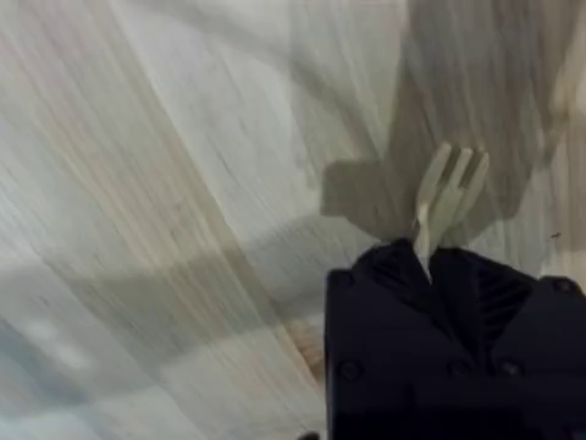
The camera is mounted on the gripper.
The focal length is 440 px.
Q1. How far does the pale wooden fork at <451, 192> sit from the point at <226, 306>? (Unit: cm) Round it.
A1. ~12 cm.

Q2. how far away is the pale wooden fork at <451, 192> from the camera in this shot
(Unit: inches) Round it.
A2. ~8 in.

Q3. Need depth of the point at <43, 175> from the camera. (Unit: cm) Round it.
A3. ~19 cm.

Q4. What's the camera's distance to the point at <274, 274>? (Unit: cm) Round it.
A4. ~22 cm.

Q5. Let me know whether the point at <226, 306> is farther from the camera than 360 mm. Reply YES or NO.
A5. NO.

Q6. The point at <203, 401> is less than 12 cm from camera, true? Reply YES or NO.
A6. NO.

